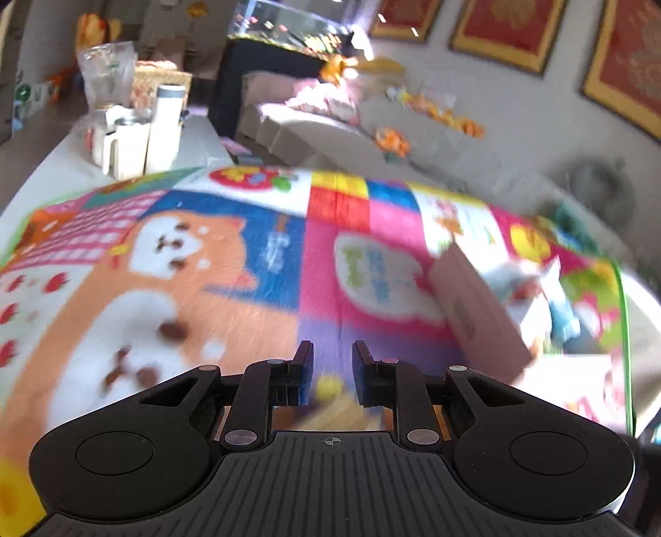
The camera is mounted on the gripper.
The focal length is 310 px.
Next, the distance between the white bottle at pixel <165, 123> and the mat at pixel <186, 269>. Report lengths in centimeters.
I'd say 49.4 cm.
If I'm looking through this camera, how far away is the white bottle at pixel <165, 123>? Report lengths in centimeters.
Looks like 54.5 cm.
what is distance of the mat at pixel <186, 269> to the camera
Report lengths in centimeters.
25.1 cm from the camera.
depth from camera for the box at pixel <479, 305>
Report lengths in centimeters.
28.0 cm, roughly.
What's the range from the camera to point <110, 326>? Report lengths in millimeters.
Roughly 177 mm.
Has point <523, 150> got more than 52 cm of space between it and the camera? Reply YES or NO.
YES
